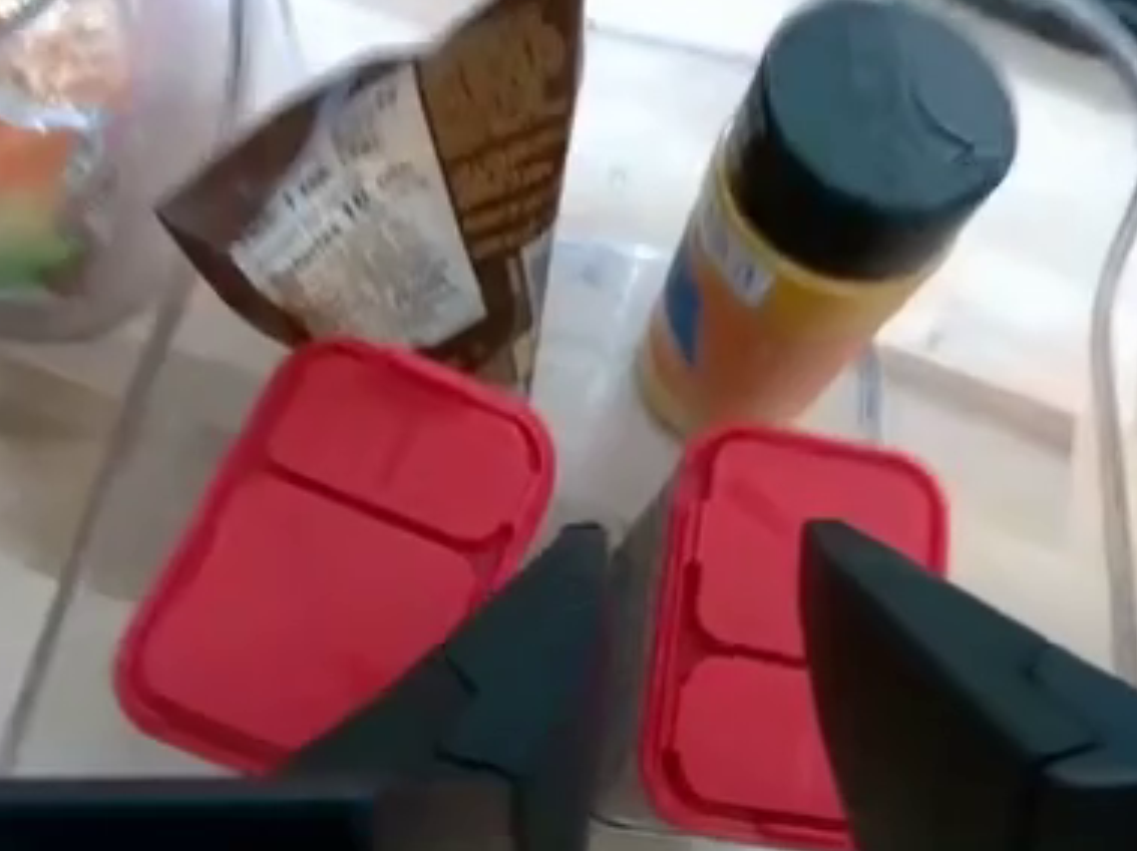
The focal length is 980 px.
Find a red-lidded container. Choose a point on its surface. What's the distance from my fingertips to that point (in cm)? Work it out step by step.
Where the fingertips would meet: at (726, 580), depth ≈ 10.9 cm
Red-lidded container: at (729, 765), depth ≈ 14.1 cm
Forward = object depth − fingertip depth = 14.1 − 10.9 = 3.2 cm
Right of the fingertips ≈ 0.4 cm
Down from the fingertips ≈ 3.2 cm
Straight-line distance = √(forward² + right² + down²) = √(3.2² + 0.4² + 3.2²) = 4.5 cm
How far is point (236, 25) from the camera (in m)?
0.269
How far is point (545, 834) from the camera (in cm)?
6.7
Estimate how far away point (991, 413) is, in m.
0.274
